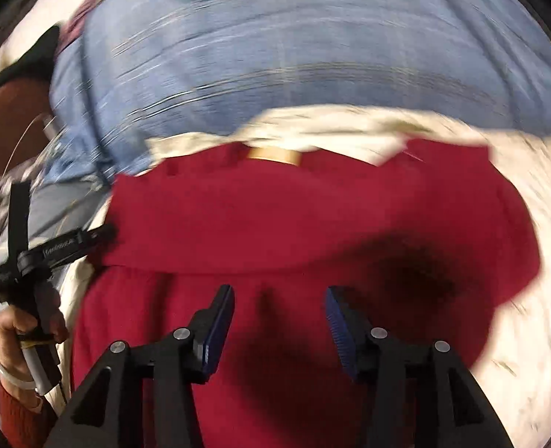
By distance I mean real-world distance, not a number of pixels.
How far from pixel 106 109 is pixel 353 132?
1.513 feet

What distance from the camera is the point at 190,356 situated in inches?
2.66

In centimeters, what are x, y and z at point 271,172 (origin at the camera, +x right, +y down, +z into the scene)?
(-0.3, -4.4, 19.3)

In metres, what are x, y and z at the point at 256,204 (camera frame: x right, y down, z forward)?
(-0.015, -0.015, 0.175)

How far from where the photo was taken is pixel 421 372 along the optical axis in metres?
0.057

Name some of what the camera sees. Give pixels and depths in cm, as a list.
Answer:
- red garment (272, 214): 16.6 cm

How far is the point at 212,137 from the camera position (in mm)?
324

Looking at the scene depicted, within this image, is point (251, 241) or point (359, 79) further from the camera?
point (359, 79)

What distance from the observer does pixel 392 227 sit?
0.129m

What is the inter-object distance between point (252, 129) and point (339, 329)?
0.276 meters

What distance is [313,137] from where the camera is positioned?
25.5 cm

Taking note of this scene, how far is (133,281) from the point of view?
0.170 meters

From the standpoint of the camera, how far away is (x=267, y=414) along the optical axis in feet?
0.307

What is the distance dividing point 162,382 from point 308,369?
85mm

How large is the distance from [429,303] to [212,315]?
11.9 centimetres

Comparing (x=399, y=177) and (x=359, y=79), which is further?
(x=359, y=79)

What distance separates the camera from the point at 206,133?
12.71 inches

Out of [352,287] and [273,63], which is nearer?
[352,287]
